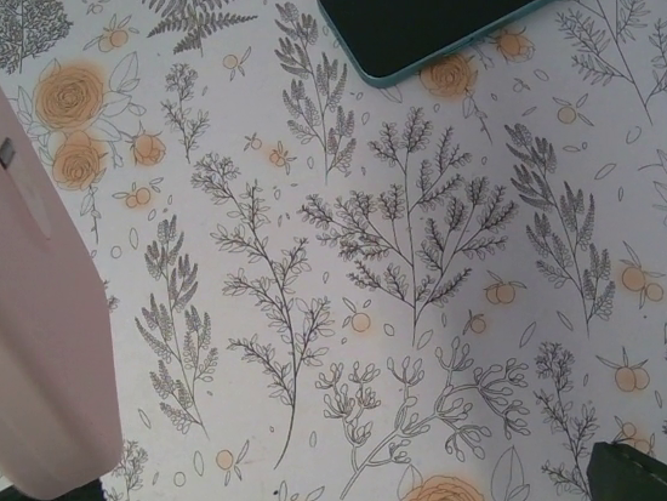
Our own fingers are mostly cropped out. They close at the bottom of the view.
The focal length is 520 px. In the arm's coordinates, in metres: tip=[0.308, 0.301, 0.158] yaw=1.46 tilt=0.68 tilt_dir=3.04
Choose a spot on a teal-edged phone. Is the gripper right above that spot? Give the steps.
Teal-edged phone: pixel (417, 29)
Spot straight below the gripper: (356, 445)
Gap right in the image ≈ 0.034 m
Gap up in the image ≈ 0.209 m
Image right, in the arm's axes = (cos(yaw), sin(yaw)) = (cos(1.46), sin(1.46)) = (0.111, 0.994)
Image up, in the arm's axes = (-sin(yaw), cos(yaw)) = (-0.994, 0.111)
Move = gap right × image right + gap up × image up = 0.034 × (0.111, 0.994) + 0.209 × (-0.994, 0.111) = (-0.204, 0.057) m
Goal = tip + move = (0.308, 0.301) + (-0.204, 0.057) = (0.104, 0.358) m
Distance to move = √((-0.204)² + 0.057²) = 0.212 m
Lined up (within 0.02 m)? 0.212 ≥ 0.02, so no
